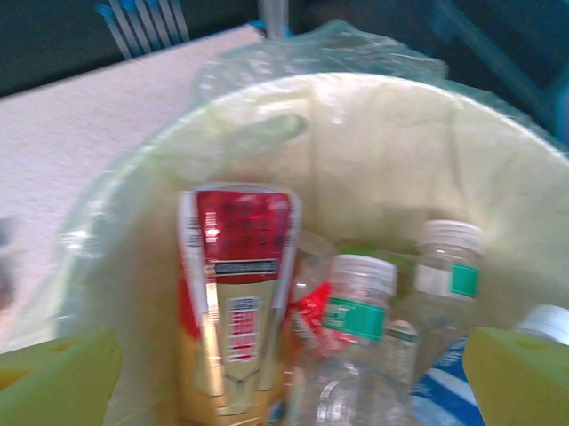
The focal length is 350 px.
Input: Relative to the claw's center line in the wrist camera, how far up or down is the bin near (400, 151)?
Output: 0.8 cm up
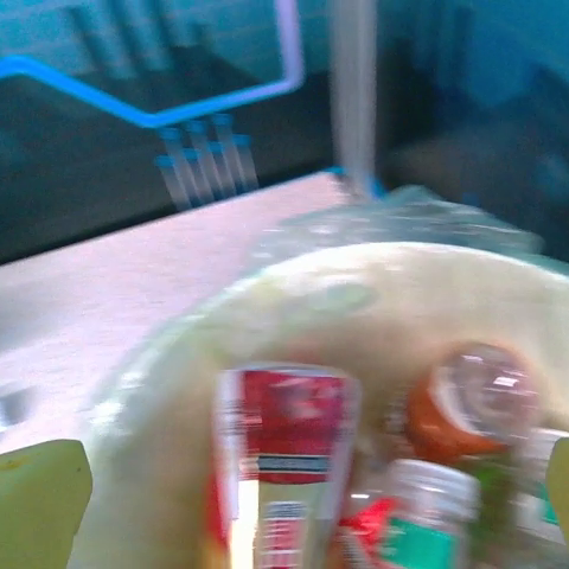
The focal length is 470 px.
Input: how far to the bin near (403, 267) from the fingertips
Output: 14.9 cm
